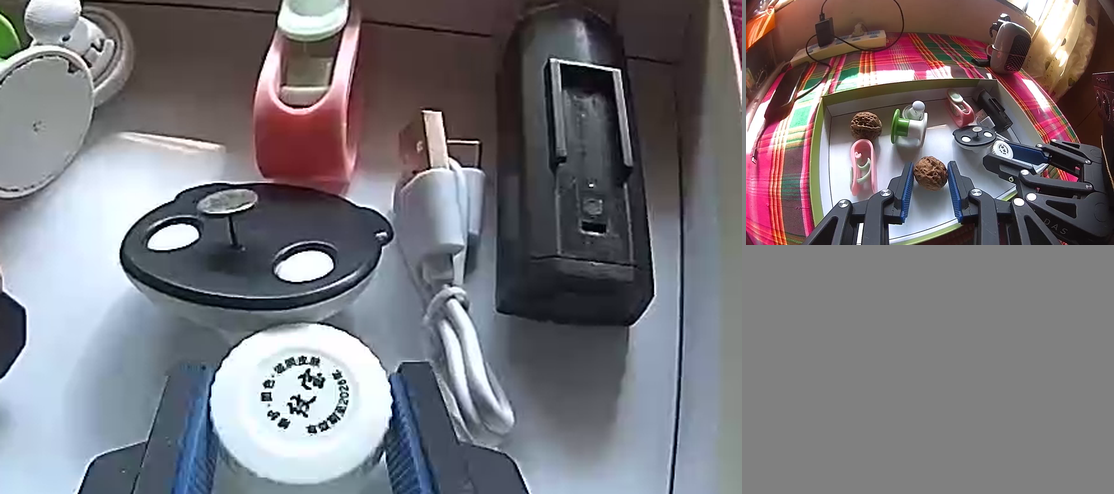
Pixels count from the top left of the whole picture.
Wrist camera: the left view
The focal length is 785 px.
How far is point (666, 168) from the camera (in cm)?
15.3
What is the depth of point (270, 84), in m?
0.150
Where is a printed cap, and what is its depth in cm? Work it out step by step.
Position in the image: (299, 401)
Endpoints: (211, 415), (391, 396)
Size in pixels = √((391 - 211)² + (415 - 396)²) = 181 px
Actual size ≈ 2.6 cm
Distance = focal length × actual size / size in pixels = 785 × 2.6 / 181 = 11.3 cm
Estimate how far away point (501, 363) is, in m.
0.135
